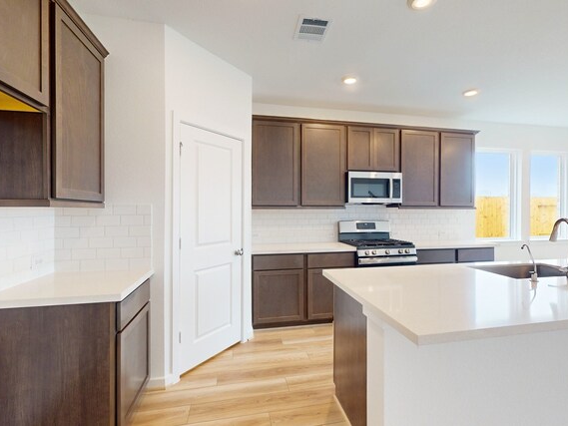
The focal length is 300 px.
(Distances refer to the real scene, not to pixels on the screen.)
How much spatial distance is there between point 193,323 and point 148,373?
445 millimetres

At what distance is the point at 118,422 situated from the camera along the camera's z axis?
1.65 m

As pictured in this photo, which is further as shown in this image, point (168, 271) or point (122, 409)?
point (168, 271)

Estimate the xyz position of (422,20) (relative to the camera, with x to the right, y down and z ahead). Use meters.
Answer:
(0.98, -1.35, 2.10)

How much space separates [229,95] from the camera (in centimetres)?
284

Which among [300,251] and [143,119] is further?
[300,251]

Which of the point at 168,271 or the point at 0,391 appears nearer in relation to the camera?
the point at 0,391

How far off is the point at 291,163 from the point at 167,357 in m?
2.32

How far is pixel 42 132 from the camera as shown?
1.58m

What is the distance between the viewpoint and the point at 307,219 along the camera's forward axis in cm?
397

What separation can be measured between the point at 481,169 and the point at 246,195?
369cm

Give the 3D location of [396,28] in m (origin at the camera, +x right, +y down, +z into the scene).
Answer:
(0.83, -1.36, 2.21)

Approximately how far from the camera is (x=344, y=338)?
187 centimetres

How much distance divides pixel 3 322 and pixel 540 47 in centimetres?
402

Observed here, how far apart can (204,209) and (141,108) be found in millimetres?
885

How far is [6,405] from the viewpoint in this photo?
4.96 feet

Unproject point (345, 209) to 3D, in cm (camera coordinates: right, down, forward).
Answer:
(84, -5, 406)

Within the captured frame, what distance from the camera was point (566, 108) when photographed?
150 inches

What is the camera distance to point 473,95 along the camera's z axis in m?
3.42

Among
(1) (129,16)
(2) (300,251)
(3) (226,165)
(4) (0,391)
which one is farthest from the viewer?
(2) (300,251)

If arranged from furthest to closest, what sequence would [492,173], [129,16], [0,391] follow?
1. [492,173]
2. [129,16]
3. [0,391]

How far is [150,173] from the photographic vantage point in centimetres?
224

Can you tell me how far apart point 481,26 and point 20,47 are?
2778 millimetres
